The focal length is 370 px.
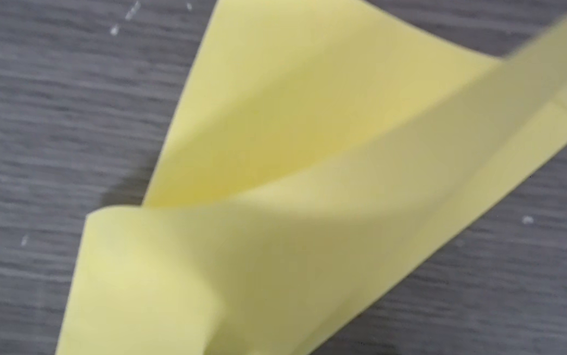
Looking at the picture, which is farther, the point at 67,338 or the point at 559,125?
the point at 67,338

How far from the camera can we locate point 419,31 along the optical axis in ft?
0.243

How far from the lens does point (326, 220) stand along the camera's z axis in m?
0.085

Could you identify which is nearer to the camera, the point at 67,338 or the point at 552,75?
the point at 552,75

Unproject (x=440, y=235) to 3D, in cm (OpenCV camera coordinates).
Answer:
(3.8, 1.3, 8.6)

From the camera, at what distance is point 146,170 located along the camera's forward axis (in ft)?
0.285

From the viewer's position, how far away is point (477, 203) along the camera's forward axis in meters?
0.083

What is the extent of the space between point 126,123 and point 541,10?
0.092 m

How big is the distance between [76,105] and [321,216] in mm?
59

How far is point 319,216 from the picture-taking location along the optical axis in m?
0.085

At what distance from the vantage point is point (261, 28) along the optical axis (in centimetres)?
7.6

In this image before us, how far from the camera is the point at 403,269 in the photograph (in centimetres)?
8.9

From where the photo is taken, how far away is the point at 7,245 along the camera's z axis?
0.094 meters

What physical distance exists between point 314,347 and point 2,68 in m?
0.094

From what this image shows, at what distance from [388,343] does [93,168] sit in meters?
0.082

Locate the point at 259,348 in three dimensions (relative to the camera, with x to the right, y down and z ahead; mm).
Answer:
(-6, 40, 95)

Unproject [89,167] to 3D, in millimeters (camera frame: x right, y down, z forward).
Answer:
(-44, -2, 87)

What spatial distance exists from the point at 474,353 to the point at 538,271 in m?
0.026

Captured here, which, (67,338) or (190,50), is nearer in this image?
(190,50)

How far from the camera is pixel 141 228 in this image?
90 mm

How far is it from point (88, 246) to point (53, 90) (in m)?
0.034
